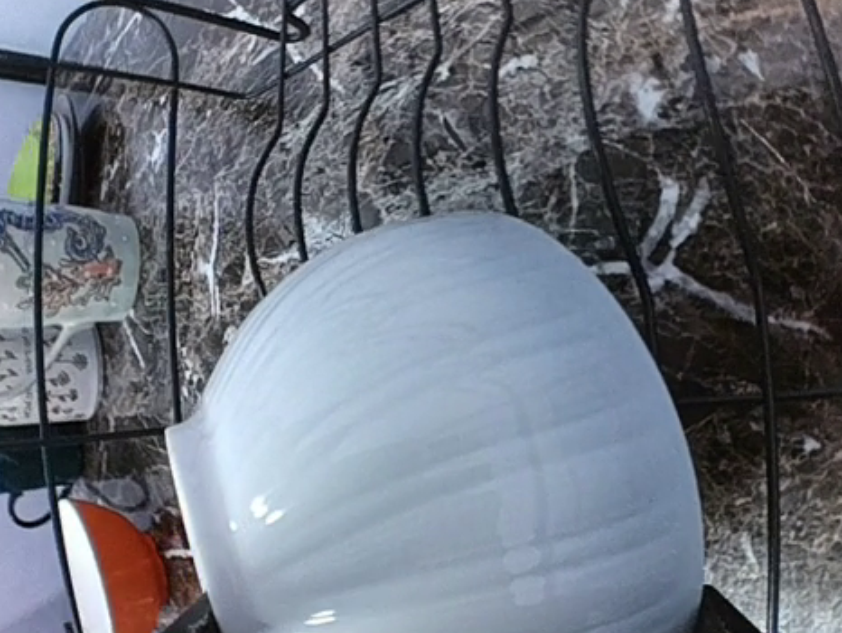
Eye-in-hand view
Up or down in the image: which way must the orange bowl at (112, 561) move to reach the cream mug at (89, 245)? Up
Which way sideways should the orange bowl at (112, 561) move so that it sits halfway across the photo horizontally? Right
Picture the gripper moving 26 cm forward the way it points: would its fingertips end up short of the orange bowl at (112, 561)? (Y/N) N
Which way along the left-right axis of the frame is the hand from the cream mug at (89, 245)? Right
